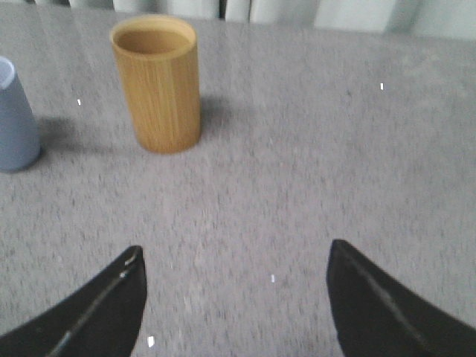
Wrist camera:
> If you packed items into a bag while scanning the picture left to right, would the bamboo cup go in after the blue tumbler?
Yes.
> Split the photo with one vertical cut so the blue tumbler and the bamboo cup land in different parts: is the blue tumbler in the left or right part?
Left.
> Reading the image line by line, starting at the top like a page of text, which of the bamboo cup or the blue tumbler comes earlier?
The bamboo cup.
